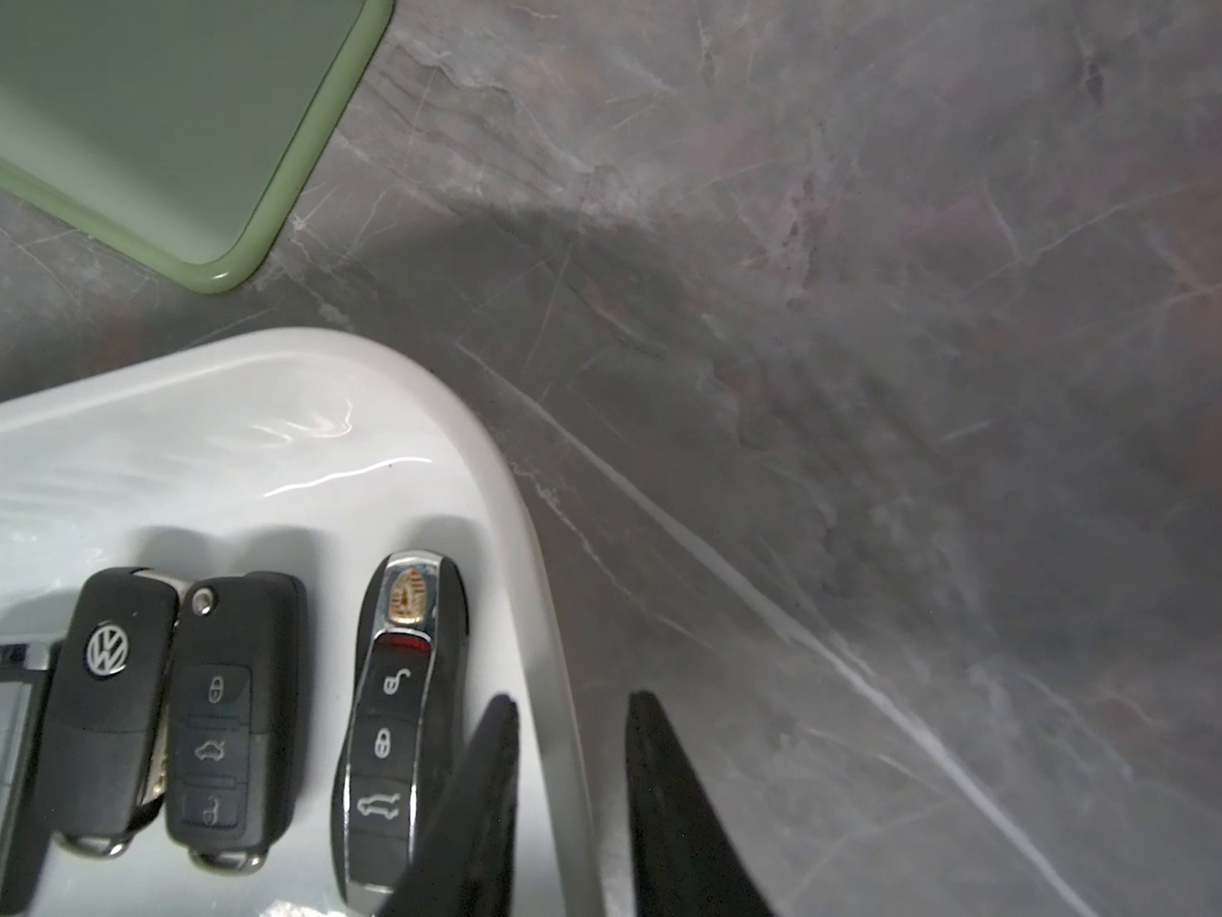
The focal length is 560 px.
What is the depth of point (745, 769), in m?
0.141
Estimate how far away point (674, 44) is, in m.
0.180
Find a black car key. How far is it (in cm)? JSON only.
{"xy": [242, 619], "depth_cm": 14.9}
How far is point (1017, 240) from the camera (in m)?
0.154
